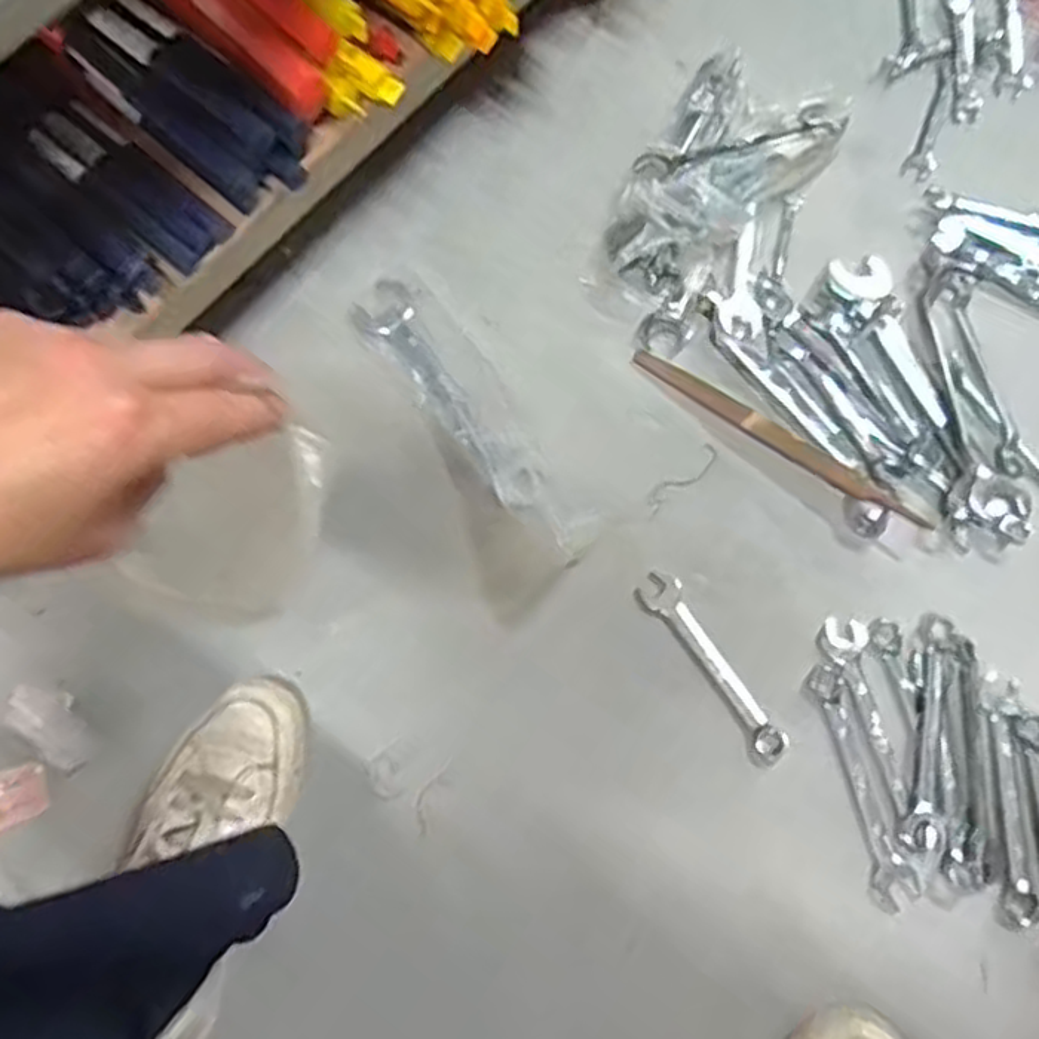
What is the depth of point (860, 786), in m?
0.603
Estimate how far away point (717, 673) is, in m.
0.628
